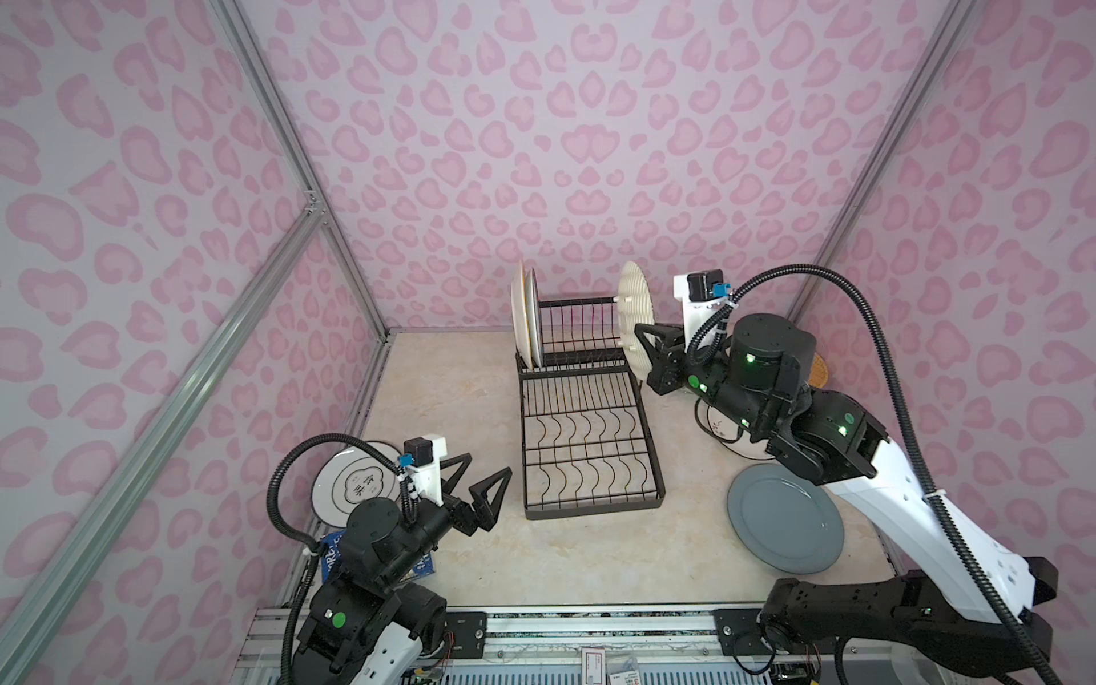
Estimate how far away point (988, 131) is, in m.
0.686
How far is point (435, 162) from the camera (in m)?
0.907
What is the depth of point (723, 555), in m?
0.839
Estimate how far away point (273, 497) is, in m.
0.439
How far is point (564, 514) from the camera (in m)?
0.862
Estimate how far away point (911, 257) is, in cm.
84.3
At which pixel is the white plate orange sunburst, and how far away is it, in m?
(537, 339), 0.924 m
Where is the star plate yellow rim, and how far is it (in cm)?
(519, 294), 72.5 cm
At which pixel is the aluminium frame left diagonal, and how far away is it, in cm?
(143, 460), 53.6 cm
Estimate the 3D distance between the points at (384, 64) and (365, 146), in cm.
16.4
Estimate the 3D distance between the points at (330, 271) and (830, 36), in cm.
111.9
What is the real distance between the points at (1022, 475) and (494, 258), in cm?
107.6
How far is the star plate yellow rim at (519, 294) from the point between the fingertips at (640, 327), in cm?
23.9
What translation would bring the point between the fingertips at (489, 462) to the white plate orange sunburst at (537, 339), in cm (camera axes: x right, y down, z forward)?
5.9, -20.6, 26.0
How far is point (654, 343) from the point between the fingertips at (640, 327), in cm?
3.1
